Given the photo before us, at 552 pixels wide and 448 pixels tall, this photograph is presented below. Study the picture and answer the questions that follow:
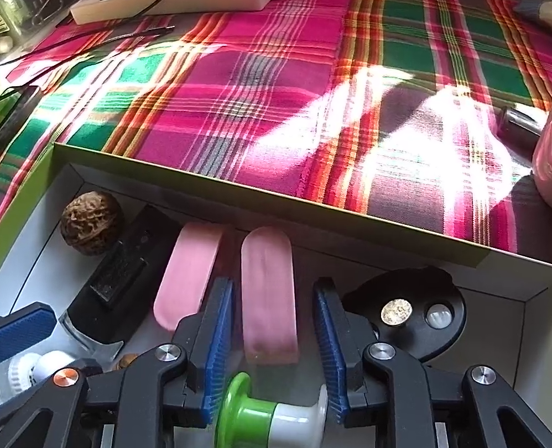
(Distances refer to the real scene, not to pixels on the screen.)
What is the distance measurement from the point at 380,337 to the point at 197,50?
226 mm

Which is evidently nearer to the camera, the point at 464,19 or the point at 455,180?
the point at 455,180

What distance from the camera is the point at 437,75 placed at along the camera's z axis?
7.45 inches

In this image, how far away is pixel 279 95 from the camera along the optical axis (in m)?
0.190

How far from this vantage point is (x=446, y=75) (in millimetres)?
190

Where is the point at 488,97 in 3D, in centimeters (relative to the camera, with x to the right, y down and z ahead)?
(13.8, -7.9, 17.7)

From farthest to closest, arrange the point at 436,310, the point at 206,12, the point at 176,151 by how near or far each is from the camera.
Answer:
the point at 206,12
the point at 176,151
the point at 436,310

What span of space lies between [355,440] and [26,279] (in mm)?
178

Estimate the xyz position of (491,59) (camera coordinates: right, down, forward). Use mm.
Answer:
(165, -121, 197)

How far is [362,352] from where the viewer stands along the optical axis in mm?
82

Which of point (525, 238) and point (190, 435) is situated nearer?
point (190, 435)

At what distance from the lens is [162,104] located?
0.655 feet

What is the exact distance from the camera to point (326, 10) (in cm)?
24.3

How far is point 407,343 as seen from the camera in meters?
0.097

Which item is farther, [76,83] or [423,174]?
[76,83]

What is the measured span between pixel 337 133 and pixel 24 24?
48.3 centimetres

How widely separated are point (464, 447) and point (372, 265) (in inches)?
3.20

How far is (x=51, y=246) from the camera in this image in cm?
15.7

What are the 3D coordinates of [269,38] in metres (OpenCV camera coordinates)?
(-0.004, -0.137, 0.225)

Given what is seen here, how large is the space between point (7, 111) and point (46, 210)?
0.203 meters

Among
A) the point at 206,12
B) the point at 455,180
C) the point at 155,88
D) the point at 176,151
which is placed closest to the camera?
the point at 455,180

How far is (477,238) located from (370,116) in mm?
86

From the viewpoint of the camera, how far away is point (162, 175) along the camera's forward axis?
131 mm
